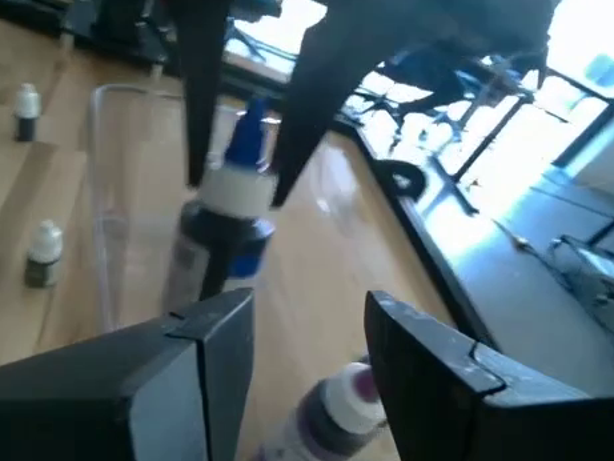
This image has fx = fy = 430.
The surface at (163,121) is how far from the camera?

Approximately 472 millimeters

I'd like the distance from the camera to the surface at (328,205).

Approximately 503 millimeters

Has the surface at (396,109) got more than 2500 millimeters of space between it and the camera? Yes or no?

Yes

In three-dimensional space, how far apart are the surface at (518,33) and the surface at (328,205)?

Approximately 361 millimeters

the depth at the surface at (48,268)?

Approximately 252 millimeters

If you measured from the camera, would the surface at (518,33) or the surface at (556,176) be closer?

The surface at (518,33)

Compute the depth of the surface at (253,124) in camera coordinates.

Approximately 149 millimeters

